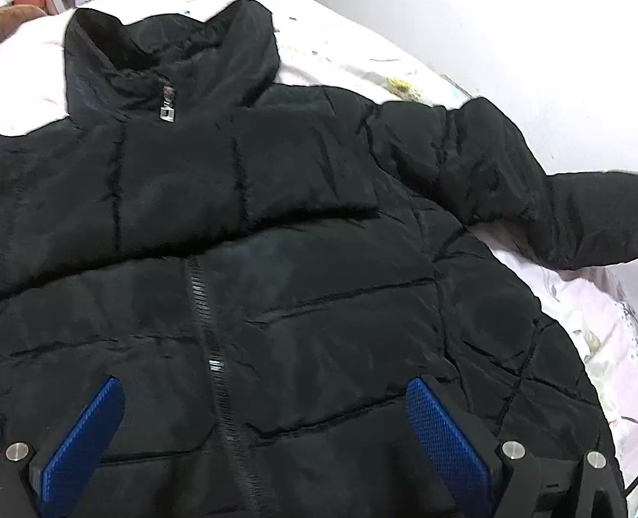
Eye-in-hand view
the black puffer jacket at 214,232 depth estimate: 9.1in.
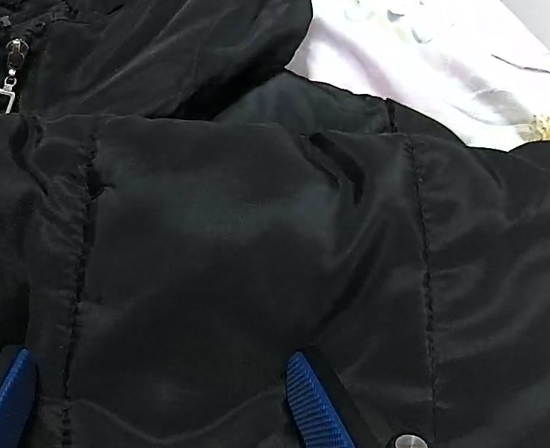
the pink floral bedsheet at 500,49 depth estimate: 12.9in.
